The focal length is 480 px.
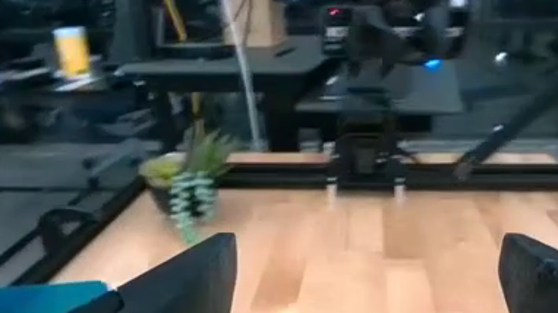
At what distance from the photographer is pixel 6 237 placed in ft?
8.265

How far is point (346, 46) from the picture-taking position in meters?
0.546

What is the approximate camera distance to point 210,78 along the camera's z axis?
43.39 inches

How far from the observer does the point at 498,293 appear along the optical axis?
476 mm

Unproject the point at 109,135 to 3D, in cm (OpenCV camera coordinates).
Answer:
(-118.0, -14.5, 347.1)

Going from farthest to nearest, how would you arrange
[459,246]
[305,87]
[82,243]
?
[305,87], [82,243], [459,246]

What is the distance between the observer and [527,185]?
0.707m

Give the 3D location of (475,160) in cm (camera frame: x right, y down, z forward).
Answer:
(30.5, 0.6, 70.8)

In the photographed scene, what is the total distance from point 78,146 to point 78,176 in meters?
0.423

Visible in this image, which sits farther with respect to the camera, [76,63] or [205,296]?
[76,63]

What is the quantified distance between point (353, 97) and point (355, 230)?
20.9cm

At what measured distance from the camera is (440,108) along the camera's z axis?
976mm

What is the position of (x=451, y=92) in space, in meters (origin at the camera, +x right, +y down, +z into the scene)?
(0.410, -0.151, 1.091)

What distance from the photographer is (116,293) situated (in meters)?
0.077

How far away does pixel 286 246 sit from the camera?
23.55 inches

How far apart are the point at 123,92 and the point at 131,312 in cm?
214.2

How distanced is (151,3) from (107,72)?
1.177m

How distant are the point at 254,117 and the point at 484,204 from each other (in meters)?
0.570

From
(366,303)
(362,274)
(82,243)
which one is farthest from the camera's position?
(82,243)

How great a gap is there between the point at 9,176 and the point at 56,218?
3084mm

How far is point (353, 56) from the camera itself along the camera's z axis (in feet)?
1.786

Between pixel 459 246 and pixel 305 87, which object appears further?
pixel 305 87

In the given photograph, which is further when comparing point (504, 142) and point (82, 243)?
point (504, 142)
